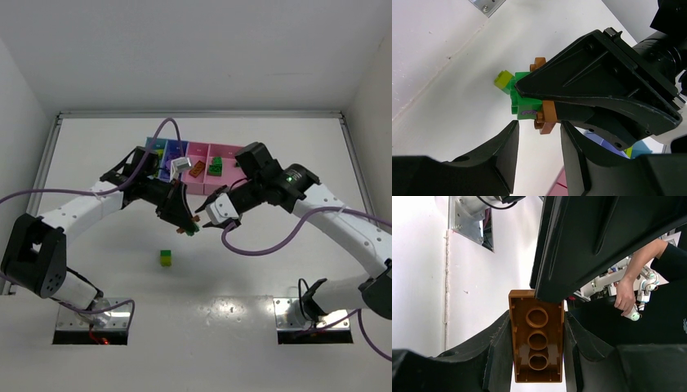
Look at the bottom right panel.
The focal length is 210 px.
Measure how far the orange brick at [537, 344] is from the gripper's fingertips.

2.4 centimetres.

